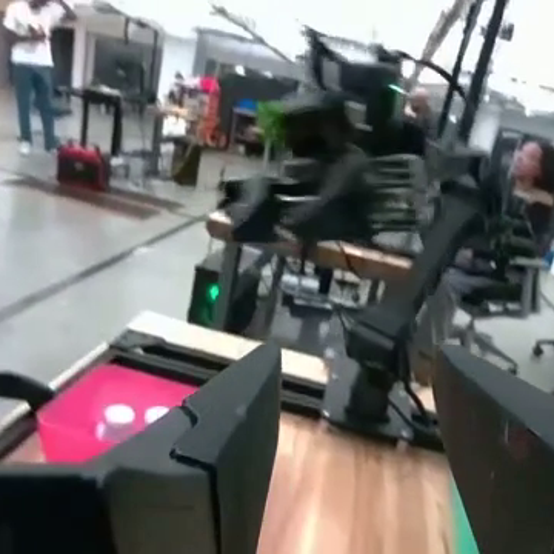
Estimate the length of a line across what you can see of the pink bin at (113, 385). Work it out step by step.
True span ≈ 14.0 cm
Opposite edges: (42, 444), (155, 376)
Span in the image = √((155 - 42)² + (444 - 376)²) = 132 px
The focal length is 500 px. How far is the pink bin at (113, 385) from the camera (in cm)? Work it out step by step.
Depth = focal length · true span / span in the image = 500 · 14.0 / 132 = 53.0 cm
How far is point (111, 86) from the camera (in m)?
5.019
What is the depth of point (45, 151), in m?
5.357
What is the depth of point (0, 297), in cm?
268.6
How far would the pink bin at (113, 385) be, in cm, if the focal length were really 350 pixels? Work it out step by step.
Depth = focal length · true span / span in the image = 350 · 14.0 / 132 = 37.1 cm
